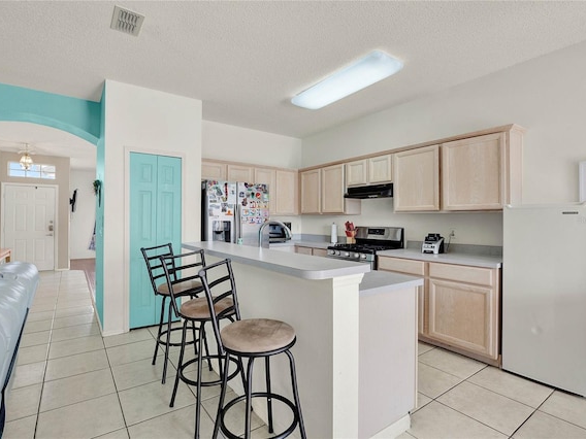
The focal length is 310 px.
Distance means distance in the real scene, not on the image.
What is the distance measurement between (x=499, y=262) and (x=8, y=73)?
4994 millimetres

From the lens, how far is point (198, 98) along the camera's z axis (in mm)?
3845

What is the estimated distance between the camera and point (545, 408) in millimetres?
2163

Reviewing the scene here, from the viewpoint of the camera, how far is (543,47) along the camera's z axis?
9.23 feet

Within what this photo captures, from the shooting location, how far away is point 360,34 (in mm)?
2533

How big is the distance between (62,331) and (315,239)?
3.71 metres

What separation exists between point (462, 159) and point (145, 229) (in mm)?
3495

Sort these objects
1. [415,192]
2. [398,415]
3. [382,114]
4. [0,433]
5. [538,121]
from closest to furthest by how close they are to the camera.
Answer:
[0,433] < [398,415] < [538,121] < [415,192] < [382,114]

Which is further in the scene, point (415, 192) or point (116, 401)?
point (415, 192)

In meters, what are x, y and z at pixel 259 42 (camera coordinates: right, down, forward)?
(-0.29, -1.50, 2.64)

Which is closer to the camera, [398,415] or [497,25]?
[398,415]

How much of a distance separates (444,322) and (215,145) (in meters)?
3.88

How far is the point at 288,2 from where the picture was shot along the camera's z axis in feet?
7.10

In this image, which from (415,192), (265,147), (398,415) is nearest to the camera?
(398,415)

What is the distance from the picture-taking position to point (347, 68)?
9.97ft

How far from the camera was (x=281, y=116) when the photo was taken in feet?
15.0

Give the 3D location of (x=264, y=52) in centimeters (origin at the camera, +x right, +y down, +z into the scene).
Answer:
(-26, -149, 279)

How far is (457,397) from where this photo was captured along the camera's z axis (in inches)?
89.7

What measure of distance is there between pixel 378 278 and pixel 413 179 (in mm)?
2101

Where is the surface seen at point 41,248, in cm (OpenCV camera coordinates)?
(-587, 68, 714)

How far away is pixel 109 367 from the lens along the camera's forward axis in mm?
2622

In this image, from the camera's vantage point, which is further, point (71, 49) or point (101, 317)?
point (101, 317)

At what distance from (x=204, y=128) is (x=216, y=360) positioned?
348 centimetres
